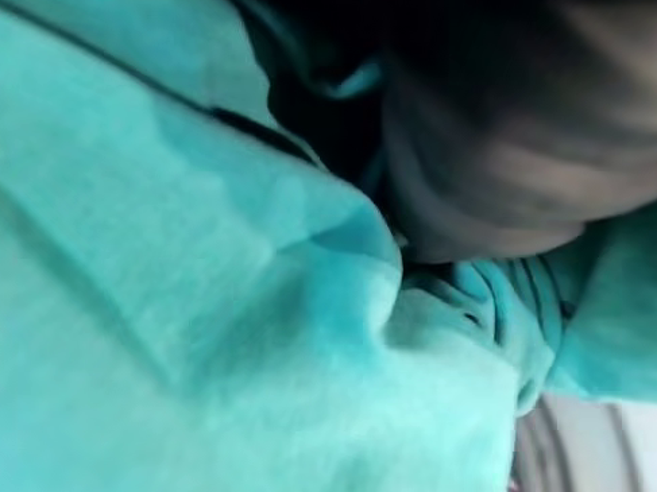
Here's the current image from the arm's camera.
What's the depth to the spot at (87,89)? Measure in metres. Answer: Approx. 0.063 m.
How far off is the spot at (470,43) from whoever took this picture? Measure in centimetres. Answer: Approx. 4.9 cm.
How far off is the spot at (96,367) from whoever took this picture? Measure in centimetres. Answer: Approx. 5.5 cm.
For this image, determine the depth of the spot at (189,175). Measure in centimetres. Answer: Approx. 6.6 cm.
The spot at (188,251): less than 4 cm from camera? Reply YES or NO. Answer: NO.
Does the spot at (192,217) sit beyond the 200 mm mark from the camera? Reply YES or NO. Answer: NO.
